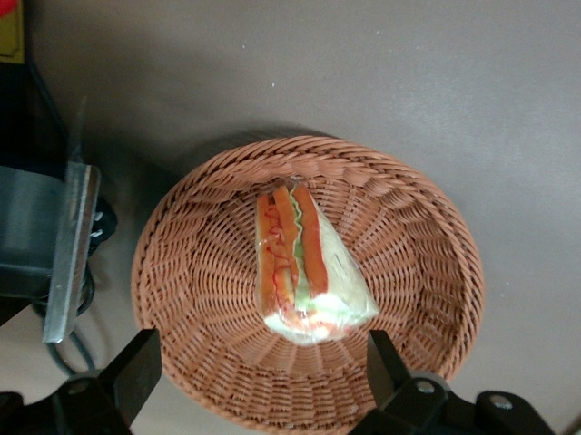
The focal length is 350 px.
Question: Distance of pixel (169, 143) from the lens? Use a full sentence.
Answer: Judging by eye, pixel (169, 143) is 12.0 in from the camera.

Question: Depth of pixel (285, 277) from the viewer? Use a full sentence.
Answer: Pixel (285, 277) lies at roughly 8.5 in from the camera.

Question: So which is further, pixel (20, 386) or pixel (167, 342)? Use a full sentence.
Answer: Between pixel (20, 386) and pixel (167, 342), the more distant from the lens is pixel (20, 386).

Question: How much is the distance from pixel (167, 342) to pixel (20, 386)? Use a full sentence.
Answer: The straight-line distance between pixel (167, 342) and pixel (20, 386) is 9.5 in.

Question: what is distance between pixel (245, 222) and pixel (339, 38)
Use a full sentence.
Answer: distance from pixel (245, 222) to pixel (339, 38) is roughly 6.6 in

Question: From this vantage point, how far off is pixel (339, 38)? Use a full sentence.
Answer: Pixel (339, 38) appears at a camera distance of 10.6 in.

